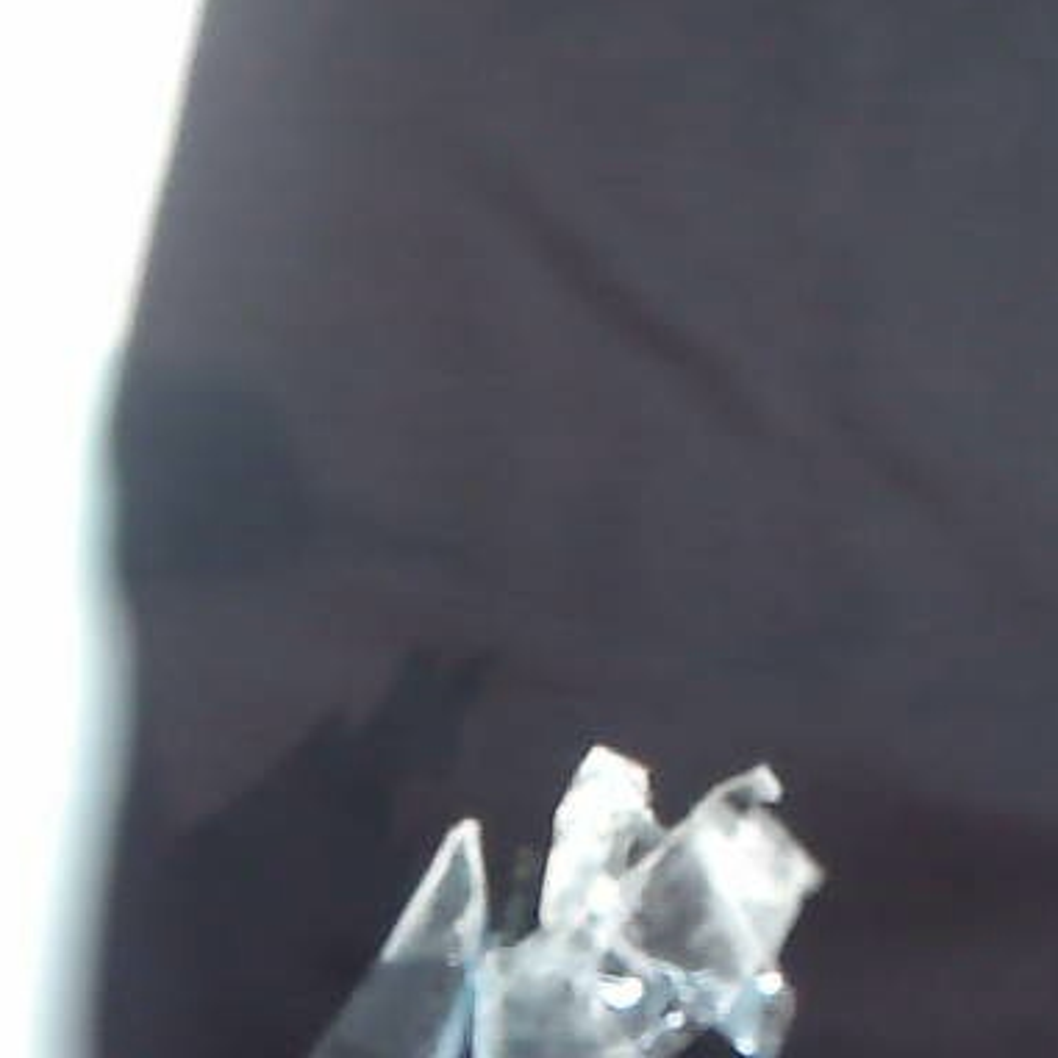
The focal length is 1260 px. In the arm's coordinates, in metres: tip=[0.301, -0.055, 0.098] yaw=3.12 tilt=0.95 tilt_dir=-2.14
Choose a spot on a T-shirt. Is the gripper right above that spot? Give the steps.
T-shirt: at (817, 340)
Where the gripper would land: (171, 831)
Error right in the picture ≈ 0.106 m
Error up in the picture ≈ 0.084 m
Picture right, in the arm's axes = (cos(yaw), sin(yaw)) = (cos(3.12), sin(3.12)) = (-1.000, 0.022)
Picture up, in the arm's axes = (-sin(yaw), cos(yaw)) = (-0.022, -1.000)
Move = error right × picture right + error up × picture up = 0.106 × (-1.000, 0.022) + 0.084 × (-0.022, -1.000) = (-0.108, -0.082) m
New position = tip + move = (0.301, -0.055) + (-0.108, -0.082) = (0.193, -0.137) m
Length of the move = √((-0.108)² + (-0.082)²) = 0.136 m
Lined up (within 0.02 m)? 0.136 ≥ 0.02, so no
